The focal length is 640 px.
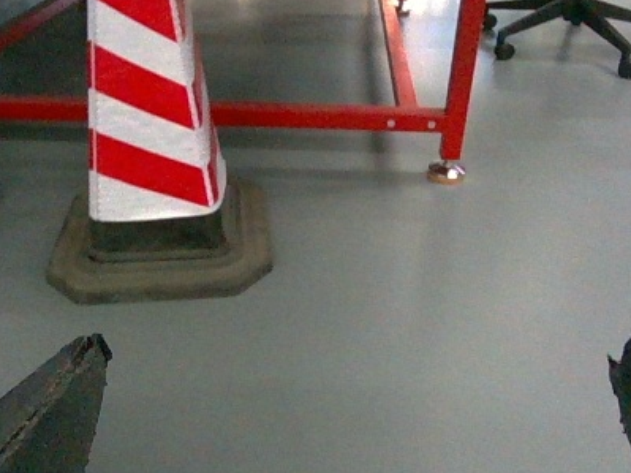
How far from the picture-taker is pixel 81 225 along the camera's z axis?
1.10 m

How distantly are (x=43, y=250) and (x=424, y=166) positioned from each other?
0.79m

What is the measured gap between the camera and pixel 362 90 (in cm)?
173.7

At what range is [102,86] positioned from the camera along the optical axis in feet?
2.95

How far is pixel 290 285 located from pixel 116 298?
273 millimetres

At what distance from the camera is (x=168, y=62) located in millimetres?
900

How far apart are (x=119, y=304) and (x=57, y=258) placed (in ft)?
0.48

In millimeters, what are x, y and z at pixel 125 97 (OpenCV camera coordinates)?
(-280, -205, 912)

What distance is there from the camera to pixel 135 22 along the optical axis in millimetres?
870

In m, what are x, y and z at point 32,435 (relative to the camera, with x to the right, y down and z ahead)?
(-0.036, 0.026, 0.081)

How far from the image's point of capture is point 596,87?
1.79m

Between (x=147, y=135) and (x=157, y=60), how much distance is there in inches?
4.45

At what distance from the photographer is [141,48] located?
88.6 centimetres

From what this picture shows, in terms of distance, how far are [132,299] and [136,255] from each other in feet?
0.25

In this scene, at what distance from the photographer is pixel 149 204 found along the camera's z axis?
987 mm

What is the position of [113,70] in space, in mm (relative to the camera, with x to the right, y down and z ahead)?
(-293, -240, 893)

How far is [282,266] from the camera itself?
41.97 inches

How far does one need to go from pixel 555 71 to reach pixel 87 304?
1549 mm
